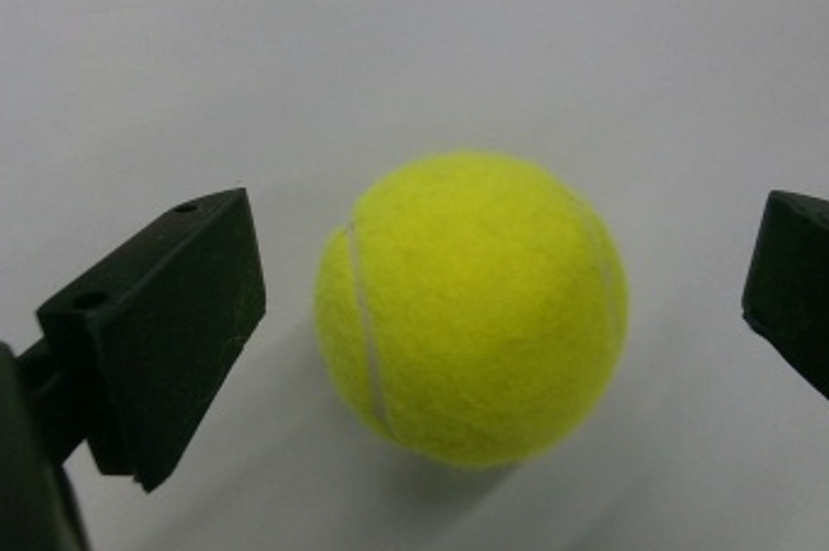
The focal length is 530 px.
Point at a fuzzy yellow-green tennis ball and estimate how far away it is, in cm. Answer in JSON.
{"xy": [471, 301], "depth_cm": 8.6}
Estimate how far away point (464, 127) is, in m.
0.164
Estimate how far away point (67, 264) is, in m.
0.138
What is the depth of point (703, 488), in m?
0.147
